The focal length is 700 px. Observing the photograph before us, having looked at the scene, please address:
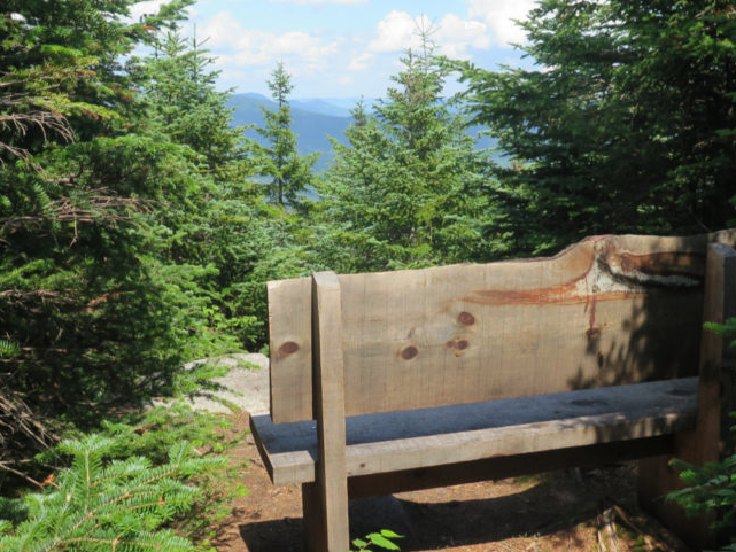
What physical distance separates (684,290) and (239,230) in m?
9.22

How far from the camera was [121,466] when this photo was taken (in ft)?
9.61

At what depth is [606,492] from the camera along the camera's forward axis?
5.30 meters

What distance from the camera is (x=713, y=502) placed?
2277 millimetres

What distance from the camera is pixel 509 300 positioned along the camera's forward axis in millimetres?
3399

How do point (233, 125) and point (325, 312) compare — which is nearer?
point (325, 312)

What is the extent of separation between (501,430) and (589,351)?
2.06 ft

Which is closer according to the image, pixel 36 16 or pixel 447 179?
pixel 36 16

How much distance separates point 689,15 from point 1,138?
6.67m

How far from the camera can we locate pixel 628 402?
4141 millimetres

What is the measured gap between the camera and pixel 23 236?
5.18 meters

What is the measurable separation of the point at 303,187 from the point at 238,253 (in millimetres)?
13737

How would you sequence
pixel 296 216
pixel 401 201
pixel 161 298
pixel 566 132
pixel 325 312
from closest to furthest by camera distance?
pixel 325 312
pixel 161 298
pixel 566 132
pixel 401 201
pixel 296 216

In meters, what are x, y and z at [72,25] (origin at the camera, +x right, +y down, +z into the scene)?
(-2.58, -2.20, 6.11)

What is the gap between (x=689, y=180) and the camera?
7751mm

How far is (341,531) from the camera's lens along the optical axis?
357 cm

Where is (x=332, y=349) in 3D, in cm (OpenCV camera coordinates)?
(-16, 33, 321)

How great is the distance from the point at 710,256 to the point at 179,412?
3.83 m

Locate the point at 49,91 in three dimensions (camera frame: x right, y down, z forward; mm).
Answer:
(-2299, -1342, 5076)

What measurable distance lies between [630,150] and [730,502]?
22.2 ft

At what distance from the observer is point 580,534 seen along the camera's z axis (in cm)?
455

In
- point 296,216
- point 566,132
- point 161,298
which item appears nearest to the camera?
point 161,298
